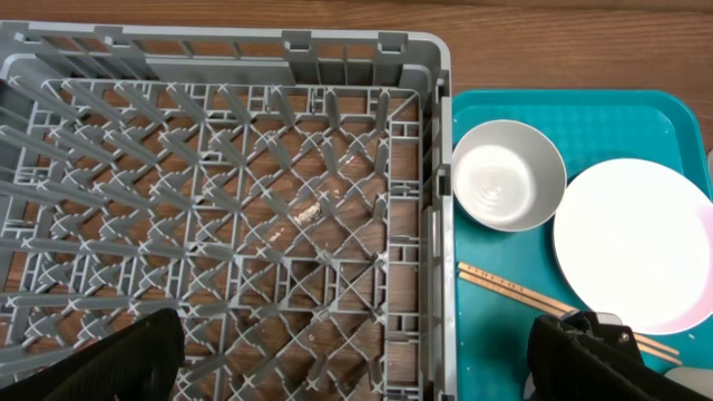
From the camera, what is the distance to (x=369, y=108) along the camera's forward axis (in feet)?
1.389

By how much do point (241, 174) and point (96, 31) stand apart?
0.197 metres

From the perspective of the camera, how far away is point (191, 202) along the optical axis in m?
0.397

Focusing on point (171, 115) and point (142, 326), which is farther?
point (171, 115)

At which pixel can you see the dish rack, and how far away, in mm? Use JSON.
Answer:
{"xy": [223, 223], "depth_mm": 396}

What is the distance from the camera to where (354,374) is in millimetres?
362

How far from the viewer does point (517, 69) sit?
0.456 m

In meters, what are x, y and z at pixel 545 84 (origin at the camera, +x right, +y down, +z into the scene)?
(0.236, -0.147, 0.451)

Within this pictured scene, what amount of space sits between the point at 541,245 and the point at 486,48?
0.257 meters

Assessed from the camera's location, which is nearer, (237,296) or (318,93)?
(237,296)

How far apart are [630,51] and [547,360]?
0.536 meters

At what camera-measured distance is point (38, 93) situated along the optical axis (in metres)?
0.409

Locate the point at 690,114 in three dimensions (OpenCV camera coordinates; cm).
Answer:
(39.0, -10.2, 42.0)

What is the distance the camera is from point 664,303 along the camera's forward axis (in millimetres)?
382

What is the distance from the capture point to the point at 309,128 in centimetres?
42.5

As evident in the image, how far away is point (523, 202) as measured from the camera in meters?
0.404

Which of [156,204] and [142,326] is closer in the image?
[142,326]

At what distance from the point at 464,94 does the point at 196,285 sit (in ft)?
1.219
